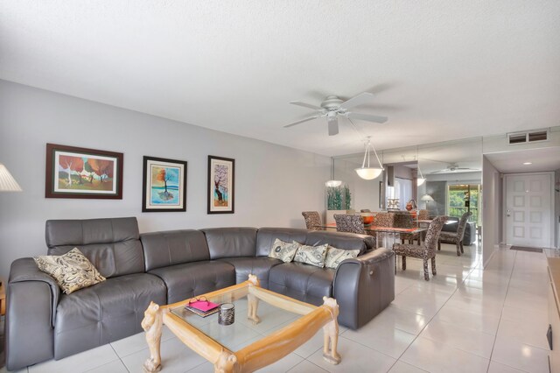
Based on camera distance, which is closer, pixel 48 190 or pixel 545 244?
pixel 48 190

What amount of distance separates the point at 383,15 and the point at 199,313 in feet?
7.96

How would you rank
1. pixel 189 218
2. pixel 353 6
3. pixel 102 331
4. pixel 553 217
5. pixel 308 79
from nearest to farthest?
pixel 353 6, pixel 102 331, pixel 308 79, pixel 189 218, pixel 553 217

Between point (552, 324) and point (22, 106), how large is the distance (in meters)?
4.82

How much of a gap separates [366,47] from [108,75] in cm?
245

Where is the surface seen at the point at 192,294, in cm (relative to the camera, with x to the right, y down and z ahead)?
(-92, 114, 288)

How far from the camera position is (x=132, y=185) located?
3709mm

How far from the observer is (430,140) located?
17.3 feet

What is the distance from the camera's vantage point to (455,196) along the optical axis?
541 centimetres

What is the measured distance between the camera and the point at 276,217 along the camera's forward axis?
5.73 meters

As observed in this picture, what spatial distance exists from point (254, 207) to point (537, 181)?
7197 mm

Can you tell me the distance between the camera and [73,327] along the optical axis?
2094 millimetres

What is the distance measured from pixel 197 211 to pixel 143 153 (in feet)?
3.93

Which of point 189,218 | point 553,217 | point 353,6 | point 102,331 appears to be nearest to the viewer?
point 353,6

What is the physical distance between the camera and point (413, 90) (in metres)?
2.96

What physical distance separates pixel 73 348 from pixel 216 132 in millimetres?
3464

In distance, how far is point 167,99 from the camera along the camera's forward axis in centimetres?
334

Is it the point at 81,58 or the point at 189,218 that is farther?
the point at 189,218

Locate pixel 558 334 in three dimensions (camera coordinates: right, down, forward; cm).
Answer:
(129, 68, 126)

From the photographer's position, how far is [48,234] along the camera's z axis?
8.80 feet

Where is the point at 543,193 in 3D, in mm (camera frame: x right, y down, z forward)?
(6550, 185, 6766)

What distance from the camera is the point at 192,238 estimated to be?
3.60 metres

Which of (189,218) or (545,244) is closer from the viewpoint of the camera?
(189,218)
